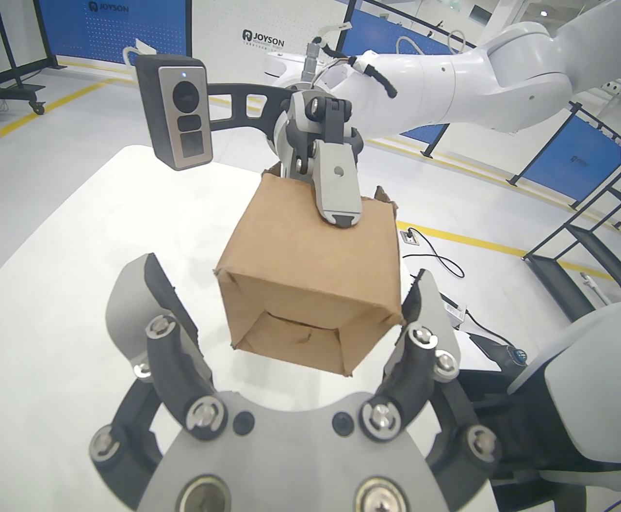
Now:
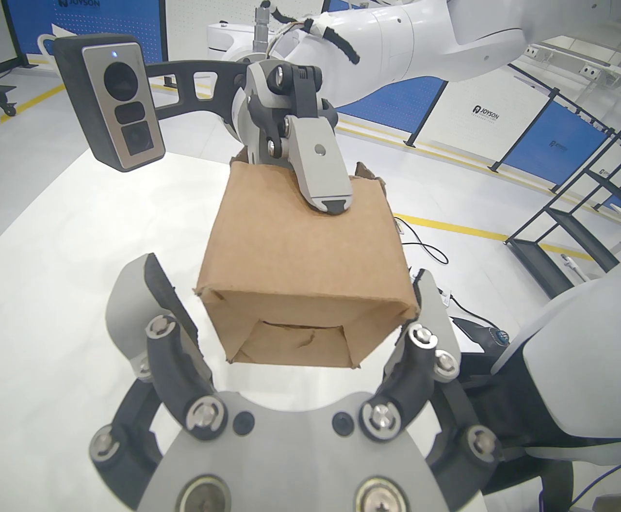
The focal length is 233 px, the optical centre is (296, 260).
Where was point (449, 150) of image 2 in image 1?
[466, 162]
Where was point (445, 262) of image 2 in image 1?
[461, 275]
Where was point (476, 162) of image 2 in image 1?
[494, 175]
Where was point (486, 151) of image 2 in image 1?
[505, 164]
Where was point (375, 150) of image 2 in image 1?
[392, 159]
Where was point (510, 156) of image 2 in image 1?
[529, 170]
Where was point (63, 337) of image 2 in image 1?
[95, 335]
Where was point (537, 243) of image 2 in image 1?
[556, 260]
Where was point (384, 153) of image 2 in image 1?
[401, 163]
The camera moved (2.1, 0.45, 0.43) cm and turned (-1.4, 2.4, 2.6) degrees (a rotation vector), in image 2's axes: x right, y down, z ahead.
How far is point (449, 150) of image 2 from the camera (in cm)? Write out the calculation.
In image 1: (466, 162)
Lens distortion: too large to triangulate
Estimated depth ≈ 315.0 cm
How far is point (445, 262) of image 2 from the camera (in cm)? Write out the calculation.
In image 1: (461, 275)
Lens distortion: small
Corrected for the turn = (461, 275) rotated by (1.4, -2.4, -2.6) degrees = (447, 262)
Parallax in x = 447 - 445 = 2 px, too small to triangulate
Estimated depth ≈ 155.7 cm
